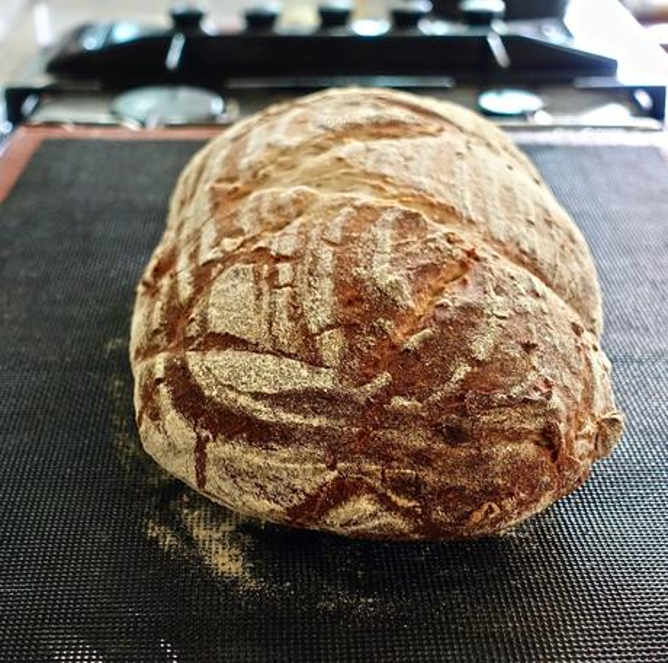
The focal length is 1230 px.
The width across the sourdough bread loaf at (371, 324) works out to 210 millimeters.
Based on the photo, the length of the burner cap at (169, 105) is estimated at 85 millimeters.
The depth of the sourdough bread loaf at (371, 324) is 565 millimeters.
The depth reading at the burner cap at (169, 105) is 942 millimeters.
